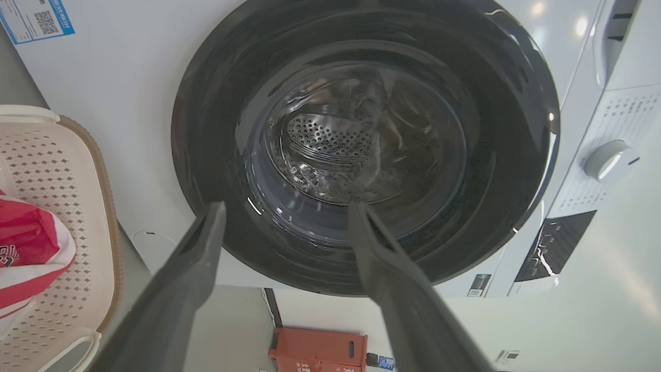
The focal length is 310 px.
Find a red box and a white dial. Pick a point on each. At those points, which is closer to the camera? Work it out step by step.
Red box: pixel (317, 361), depth ≈ 140.8 cm
White dial: pixel (607, 160), depth ≈ 36.1 cm
Depths: 36.1 < 140.8
Closer to the camera: white dial
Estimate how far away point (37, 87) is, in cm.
44.8
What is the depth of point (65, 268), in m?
0.411
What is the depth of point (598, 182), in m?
0.383
